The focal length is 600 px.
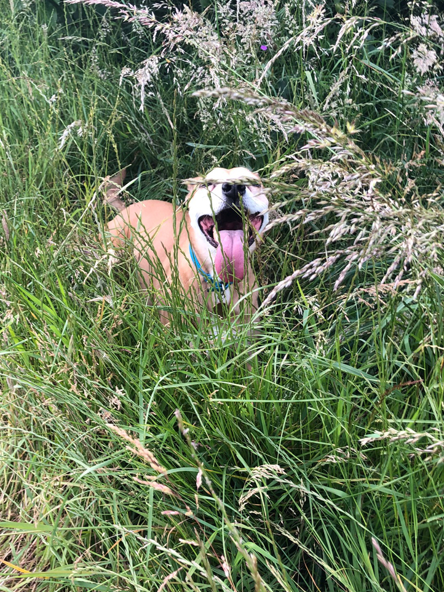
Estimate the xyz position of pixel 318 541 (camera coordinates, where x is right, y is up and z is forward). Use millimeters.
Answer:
(189, -480, 1192)

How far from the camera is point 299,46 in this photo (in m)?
2.07

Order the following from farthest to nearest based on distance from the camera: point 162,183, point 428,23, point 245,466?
point 162,183 → point 428,23 → point 245,466

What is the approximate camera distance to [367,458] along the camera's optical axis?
116cm

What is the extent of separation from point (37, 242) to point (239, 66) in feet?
2.71

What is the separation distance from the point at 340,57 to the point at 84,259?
1.34m

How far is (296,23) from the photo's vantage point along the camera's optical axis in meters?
2.01

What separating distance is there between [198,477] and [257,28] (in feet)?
5.15

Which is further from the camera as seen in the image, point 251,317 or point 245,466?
point 251,317

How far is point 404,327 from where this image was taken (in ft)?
4.83

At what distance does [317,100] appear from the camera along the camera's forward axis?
1.85m

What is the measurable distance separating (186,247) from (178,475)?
0.82m

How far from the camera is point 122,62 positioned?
105 inches

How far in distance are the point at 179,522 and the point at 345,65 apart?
145 centimetres

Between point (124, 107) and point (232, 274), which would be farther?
point (124, 107)

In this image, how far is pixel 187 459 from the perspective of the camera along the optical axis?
3.96 feet

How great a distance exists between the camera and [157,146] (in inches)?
92.4

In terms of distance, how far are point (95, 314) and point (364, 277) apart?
812 millimetres

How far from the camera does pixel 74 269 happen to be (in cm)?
162

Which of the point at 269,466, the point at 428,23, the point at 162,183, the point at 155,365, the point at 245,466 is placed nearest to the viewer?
the point at 269,466

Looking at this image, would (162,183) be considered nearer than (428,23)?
No

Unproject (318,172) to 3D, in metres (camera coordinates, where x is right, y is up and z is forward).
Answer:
(0.20, 0.25, 1.22)

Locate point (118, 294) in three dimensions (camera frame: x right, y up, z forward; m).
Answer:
(-0.26, 0.00, 1.55)
